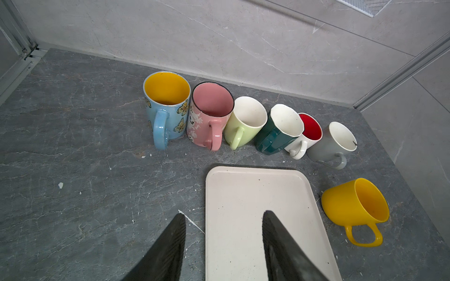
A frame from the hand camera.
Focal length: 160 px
Query: To crop this photo so the white mug located at 313,125 is cut out but the pale green mug located at 239,137 stays in, which side should be trimmed: right or left?
Result: right
Query: If someone named the wrong side of the pale green mug located at 239,137 for the yellow mug located at 354,202 from the camera's view, which side would the error say: left or right?
Result: left
Query: With x growing to the right, is centre_x minus the yellow mug located at 354,202's x less than zero?
Result: yes
Query: If I add a logo on one half, which half makes it overlap the white mug located at 313,125, left or right?
Result: right
